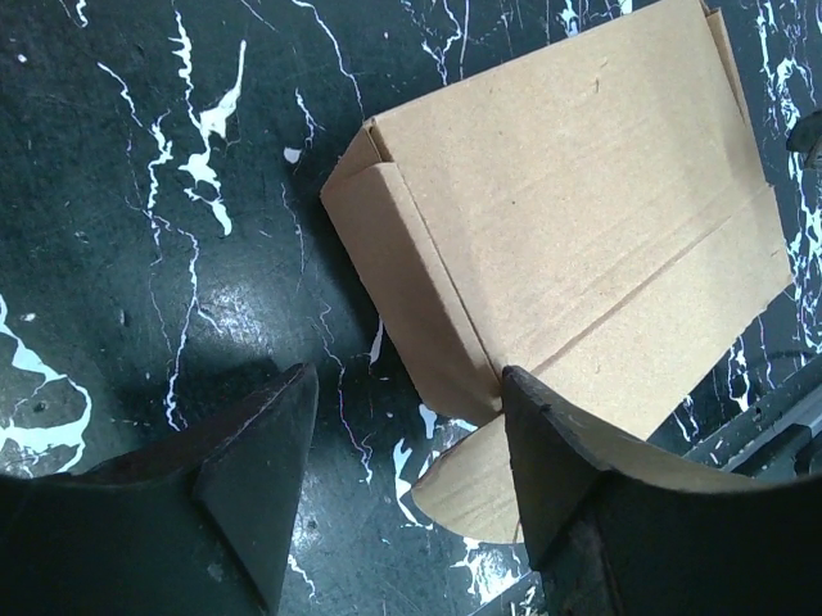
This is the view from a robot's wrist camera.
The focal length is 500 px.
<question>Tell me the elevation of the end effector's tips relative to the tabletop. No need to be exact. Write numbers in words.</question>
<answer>Four centimetres.</answer>
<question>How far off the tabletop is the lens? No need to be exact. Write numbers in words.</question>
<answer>Seventeen centimetres.</answer>
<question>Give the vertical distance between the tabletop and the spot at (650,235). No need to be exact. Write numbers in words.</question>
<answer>Five centimetres.</answer>
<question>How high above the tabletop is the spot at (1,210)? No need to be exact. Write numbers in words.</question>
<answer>Zero centimetres.</answer>
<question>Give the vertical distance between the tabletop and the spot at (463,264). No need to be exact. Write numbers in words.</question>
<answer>Five centimetres.</answer>
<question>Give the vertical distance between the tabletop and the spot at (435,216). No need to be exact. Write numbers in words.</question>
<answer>Five centimetres.</answer>
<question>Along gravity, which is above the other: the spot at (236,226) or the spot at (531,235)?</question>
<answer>The spot at (531,235).</answer>
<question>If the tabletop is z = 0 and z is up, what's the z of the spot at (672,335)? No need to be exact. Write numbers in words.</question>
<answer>Six centimetres.</answer>
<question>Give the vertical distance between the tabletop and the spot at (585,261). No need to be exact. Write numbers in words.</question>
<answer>Five centimetres.</answer>
